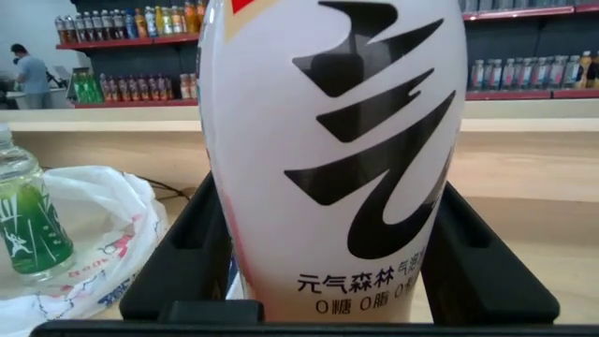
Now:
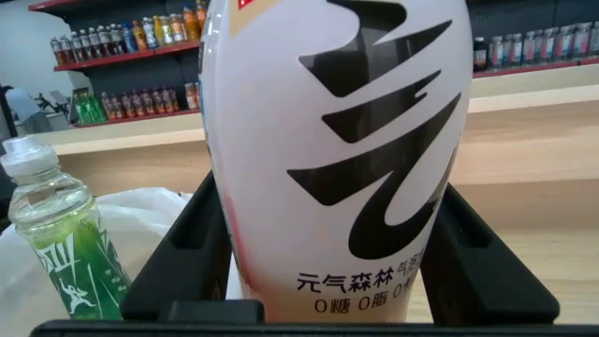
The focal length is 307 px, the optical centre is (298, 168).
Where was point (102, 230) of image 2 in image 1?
[44, 194]
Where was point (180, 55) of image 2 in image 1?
[179, 46]
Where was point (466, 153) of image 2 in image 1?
hidden
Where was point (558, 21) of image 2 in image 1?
[539, 50]
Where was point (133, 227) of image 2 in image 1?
[79, 196]
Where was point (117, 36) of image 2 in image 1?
[119, 22]
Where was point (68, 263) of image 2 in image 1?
[12, 216]
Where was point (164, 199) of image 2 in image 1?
[110, 177]
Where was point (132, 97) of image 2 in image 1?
[129, 82]
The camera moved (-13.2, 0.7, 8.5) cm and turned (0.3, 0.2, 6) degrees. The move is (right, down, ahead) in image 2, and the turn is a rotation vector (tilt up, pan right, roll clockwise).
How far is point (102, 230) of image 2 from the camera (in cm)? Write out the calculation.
In image 1: (44, 194)
Lens distortion: small
With the camera's turn undone = (44, 194) rotated by (-0.3, -0.2, -6) degrees = (46, 222)
Disparity in x = 46 - 102 = -56 px
Pixels from centre = 46 - 298 = -252 px
Depth = (focal length · move right - pixels from centre · move ahead) / disparity = (307 · (-13.2) - (-252) · 8.5) / (-56) = (-4052.4 - (-2142)) / (-56) = -1910.4 / (-56) = 34.1 cm
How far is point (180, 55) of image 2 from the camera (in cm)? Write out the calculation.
In image 1: (179, 46)
Lens distortion: small
With the camera's turn undone = (179, 46) rotated by (-0.3, -0.2, -6) degrees = (166, 61)
Disparity in x = 166 - 180 = -14 px
Pixels from centre = 166 - 298 = -132 px
Depth = (focal length · move right - pixels from centre · move ahead) / disparity = (307 · (-13.2) - (-132) · 8.5) / (-14) = (-4052.4 - (-1122)) / (-14) = -2930.4 / (-14) = 209.3 cm
